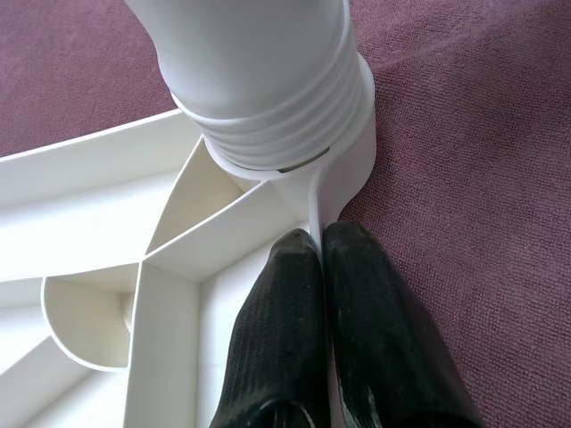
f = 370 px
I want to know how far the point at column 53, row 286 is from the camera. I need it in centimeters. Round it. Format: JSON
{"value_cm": 14}
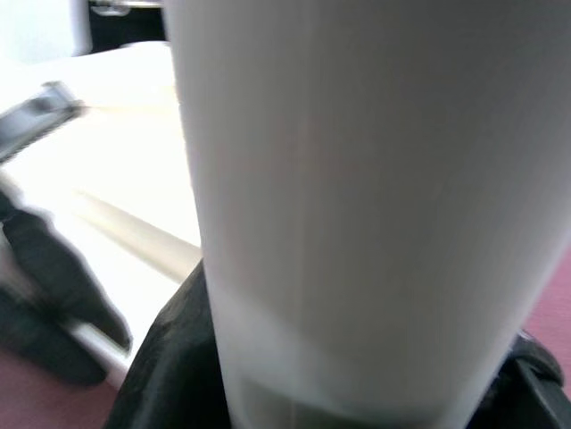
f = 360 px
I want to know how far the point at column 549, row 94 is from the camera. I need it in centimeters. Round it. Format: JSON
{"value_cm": 4}
